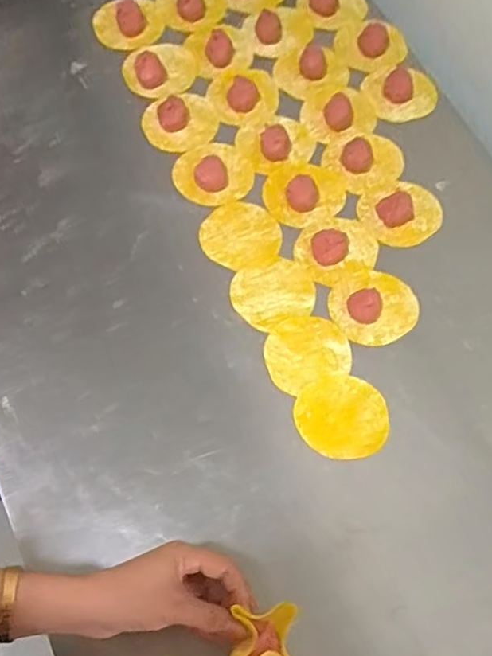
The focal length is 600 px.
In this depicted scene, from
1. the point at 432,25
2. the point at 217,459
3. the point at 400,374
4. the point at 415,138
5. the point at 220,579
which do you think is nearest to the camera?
the point at 220,579

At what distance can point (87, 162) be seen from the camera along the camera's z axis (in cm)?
69.6

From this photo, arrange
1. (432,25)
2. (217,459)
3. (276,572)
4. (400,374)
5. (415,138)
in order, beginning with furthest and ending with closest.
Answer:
(432,25), (415,138), (400,374), (217,459), (276,572)

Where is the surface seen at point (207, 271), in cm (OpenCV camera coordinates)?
(-4.0, -5.2, 62.6)

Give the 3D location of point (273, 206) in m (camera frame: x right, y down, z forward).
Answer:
(0.027, -0.121, 0.668)

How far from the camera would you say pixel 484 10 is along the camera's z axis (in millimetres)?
836

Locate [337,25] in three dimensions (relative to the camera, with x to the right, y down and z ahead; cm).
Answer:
(10.5, -34.4, 79.4)

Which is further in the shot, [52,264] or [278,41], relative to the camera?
[278,41]

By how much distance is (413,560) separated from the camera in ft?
1.57

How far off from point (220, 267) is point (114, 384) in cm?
16.7

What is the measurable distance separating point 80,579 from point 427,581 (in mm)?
284

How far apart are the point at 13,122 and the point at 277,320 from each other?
0.38 meters

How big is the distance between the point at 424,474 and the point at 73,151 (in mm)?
508

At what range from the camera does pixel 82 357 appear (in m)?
0.57

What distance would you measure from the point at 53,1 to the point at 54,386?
20.52 inches

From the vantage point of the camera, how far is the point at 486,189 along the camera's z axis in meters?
0.69

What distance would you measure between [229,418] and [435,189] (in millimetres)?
344

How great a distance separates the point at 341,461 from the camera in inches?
20.71

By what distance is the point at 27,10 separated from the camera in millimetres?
809

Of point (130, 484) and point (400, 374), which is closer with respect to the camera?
point (130, 484)

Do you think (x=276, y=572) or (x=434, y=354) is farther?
(x=434, y=354)

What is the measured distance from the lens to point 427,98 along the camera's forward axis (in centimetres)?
74.8

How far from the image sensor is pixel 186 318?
1.961ft
